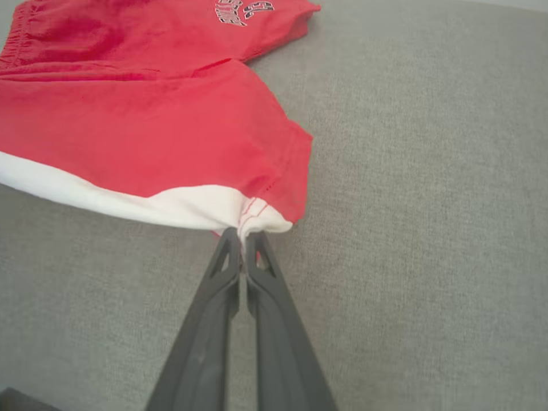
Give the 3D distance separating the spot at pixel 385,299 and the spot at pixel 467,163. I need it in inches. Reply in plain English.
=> approx 5.1 inches
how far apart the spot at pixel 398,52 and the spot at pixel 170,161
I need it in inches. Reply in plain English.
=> Around 9.8 inches.
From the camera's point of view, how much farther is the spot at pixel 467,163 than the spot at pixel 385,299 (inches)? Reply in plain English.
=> It's 1.7 inches farther away.
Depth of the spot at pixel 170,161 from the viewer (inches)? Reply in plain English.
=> Roughly 7.3 inches from the viewpoint.
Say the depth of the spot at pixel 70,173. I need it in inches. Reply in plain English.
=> About 6.8 inches from the camera.
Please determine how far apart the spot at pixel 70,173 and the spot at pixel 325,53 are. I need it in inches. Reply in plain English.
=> Looks like 9.9 inches.
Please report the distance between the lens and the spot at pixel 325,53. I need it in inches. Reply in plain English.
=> Looks like 11.4 inches.
